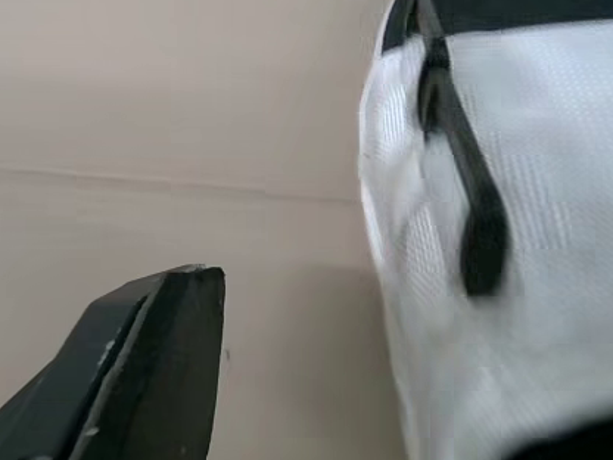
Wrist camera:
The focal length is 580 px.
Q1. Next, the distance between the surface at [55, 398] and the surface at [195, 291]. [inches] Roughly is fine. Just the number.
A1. 1

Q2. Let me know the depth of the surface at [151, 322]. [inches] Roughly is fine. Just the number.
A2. 3

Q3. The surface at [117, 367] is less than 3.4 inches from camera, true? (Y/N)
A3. Y

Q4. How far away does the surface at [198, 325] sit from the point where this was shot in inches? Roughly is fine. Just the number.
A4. 3

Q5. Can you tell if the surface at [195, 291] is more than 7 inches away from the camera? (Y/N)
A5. N

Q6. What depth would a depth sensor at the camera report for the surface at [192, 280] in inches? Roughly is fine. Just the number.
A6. 3

